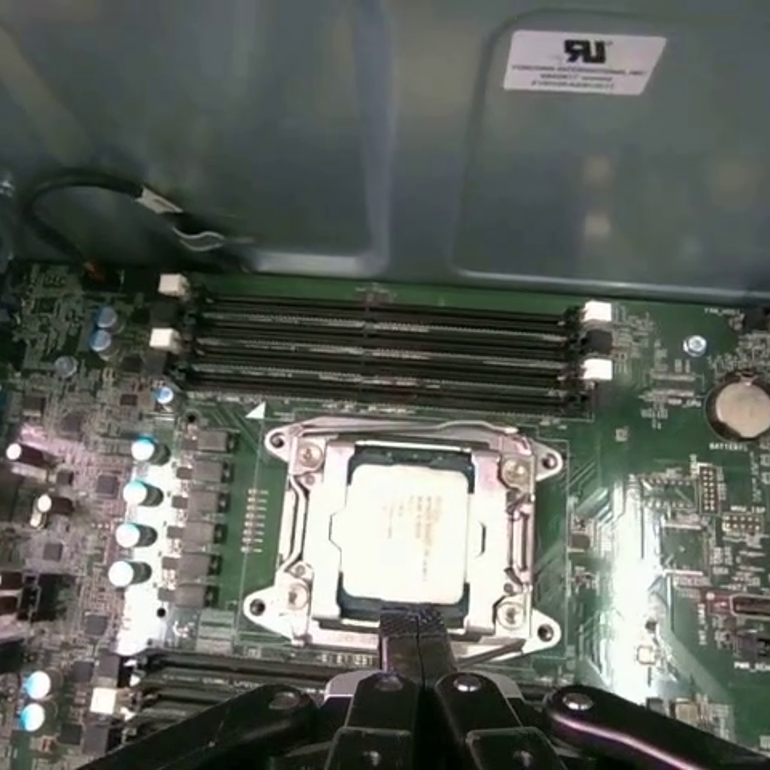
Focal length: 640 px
The white label at (581, 63) — depth? Reply in plain English.
Answer: As far as I can tell, the white label at (581, 63) is 13.1cm from the camera.
I'd like the real length of the white label at (581, 63), please. Reply in plain English.
Answer: At its longest, the white label at (581, 63) measures roughly 3.0cm.
